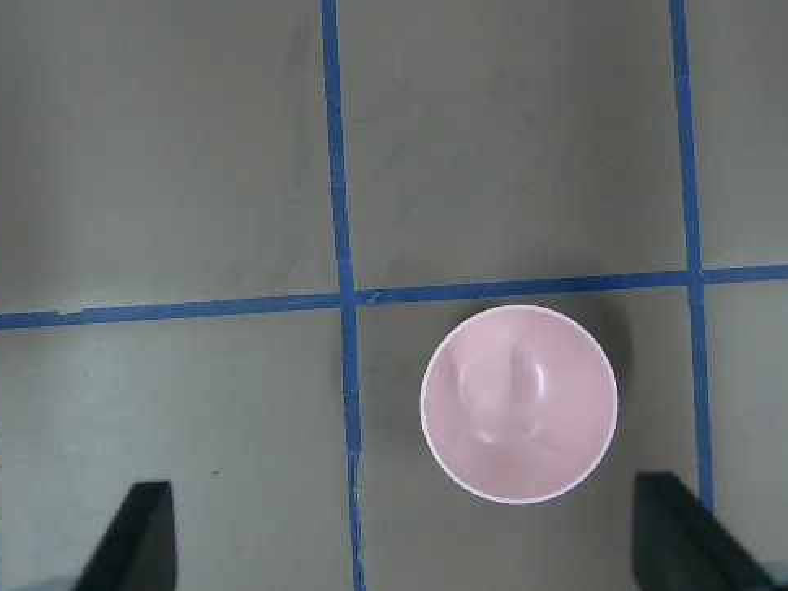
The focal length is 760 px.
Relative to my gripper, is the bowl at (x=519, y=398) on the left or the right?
right
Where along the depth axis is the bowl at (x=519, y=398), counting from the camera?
50.8 cm
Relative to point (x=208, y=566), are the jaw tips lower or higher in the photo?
higher
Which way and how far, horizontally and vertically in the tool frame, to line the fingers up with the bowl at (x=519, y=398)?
right 10.4 cm, then down 9.6 cm
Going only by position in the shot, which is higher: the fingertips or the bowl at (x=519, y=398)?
the bowl at (x=519, y=398)
